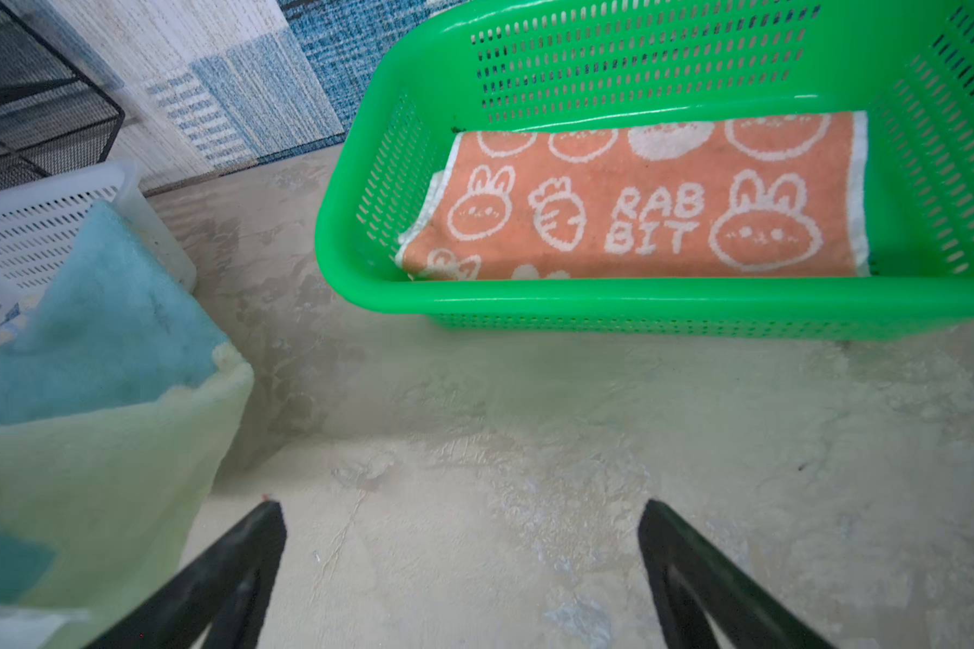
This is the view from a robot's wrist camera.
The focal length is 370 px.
Q: Given the gripper's current pointing direction, how far ahead of the fingertips is the orange towel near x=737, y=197?
A: 165 mm from the fingertips.
Q: In the image, to point at the green basket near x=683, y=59, up or down for the end effector?
A: Up, in the image.
Q: Tell me the along-axis distance from the gripper's tips to the green basket.
A: Looks like 277 mm.
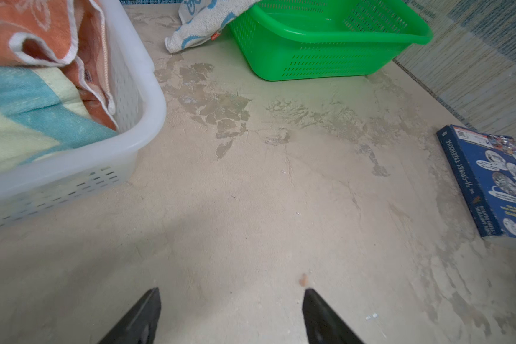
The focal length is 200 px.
Q: Given the gripper's current pointing direction, how far ahead of the fingertips is the white basket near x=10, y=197?
A: 19 mm from the fingertips.
Q: In the image, to point at the orange towel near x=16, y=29, up or down for the end effector?
A: Up, in the image.
Q: Tell me the along-axis distance from the gripper's tips to the orange towel.
A: Looks like 110 mm.
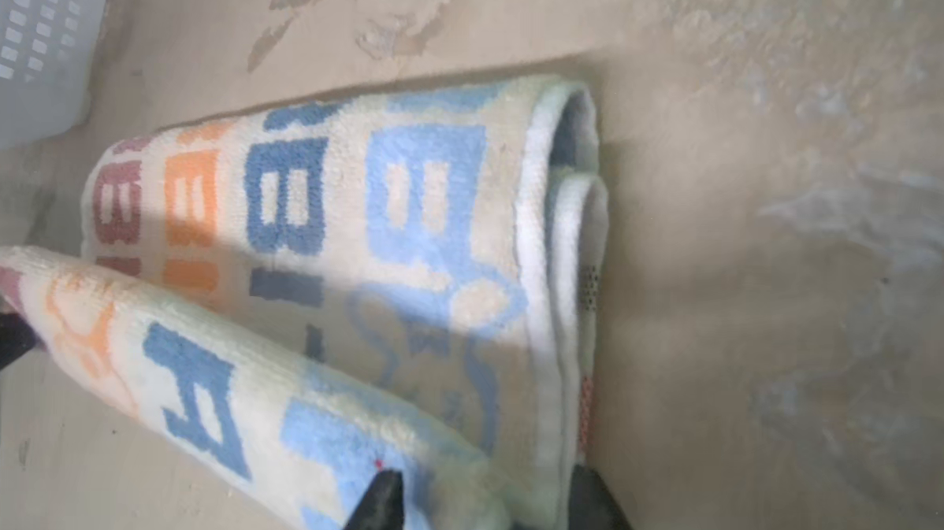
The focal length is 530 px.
Q: Given the gripper's current pointing direction, how far ahead of the fingertips is the towel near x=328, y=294?
A: 70 mm from the fingertips.
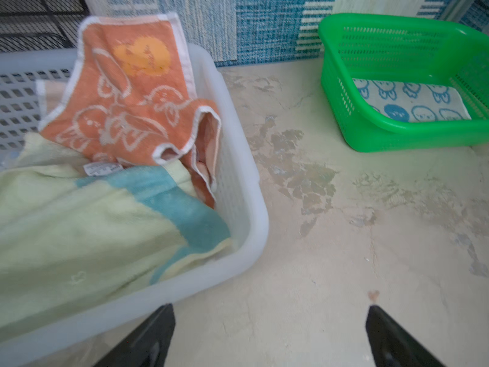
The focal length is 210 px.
Q: Given the gripper's current pointing direction, how far ahead of the fingertips is the white basket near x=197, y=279?
A: 33 mm from the fingertips.
